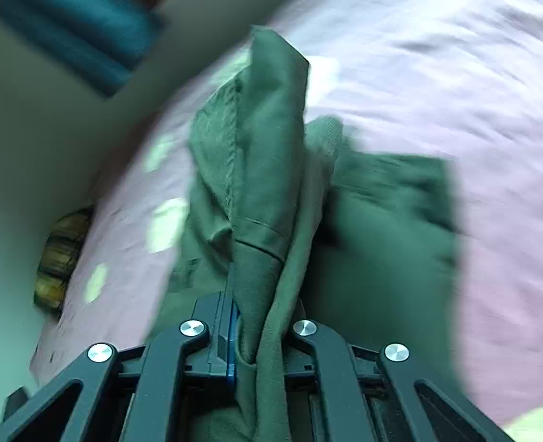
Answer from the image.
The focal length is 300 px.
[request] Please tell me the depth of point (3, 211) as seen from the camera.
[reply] 86.1 centimeters
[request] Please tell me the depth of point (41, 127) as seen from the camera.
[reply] 100.1 centimeters
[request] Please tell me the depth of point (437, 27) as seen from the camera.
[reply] 22.3 centimeters
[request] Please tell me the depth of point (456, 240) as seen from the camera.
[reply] 16.1 centimeters
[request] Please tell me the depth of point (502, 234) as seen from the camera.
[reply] 14.3 centimeters
